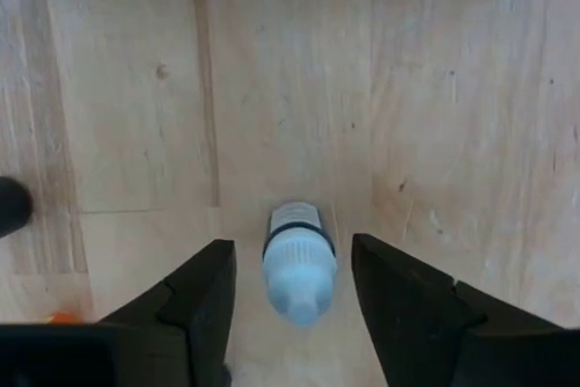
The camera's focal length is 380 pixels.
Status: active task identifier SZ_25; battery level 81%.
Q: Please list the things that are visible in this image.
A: White-capped bottle, black gripper fingers, wooden surface, dark rounded object, small orange item
Q: Can I get the width of the white-capped bottle at <298, 257>? Reply in plain English.
A: Maybe 1.8 centimetres.
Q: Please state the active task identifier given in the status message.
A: The active task identifier is SZ_25.
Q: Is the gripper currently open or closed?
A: Open
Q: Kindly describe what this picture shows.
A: A small bottle with a pale ribbed cap is positioned between two black gripper fingers above a light wooden surface, with a dark rounded object at the left edge.
